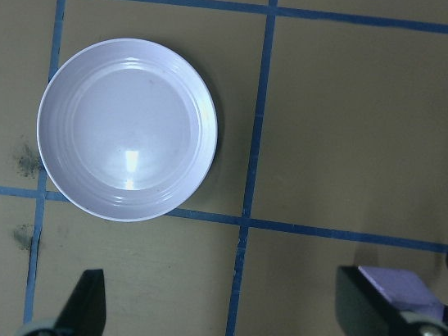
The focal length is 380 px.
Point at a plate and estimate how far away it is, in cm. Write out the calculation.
Pixel: (126, 120)
Opposite edges: (126, 38), (126, 220)
Apparent span = 220 - 38 = 182 px
Actual span ≈ 19.9 cm
Depth = focal length * actual span / apparent span = 380 * 19.9 / 182 = 41.5 cm
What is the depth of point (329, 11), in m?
0.42
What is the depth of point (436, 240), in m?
0.42
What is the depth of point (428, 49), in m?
0.41
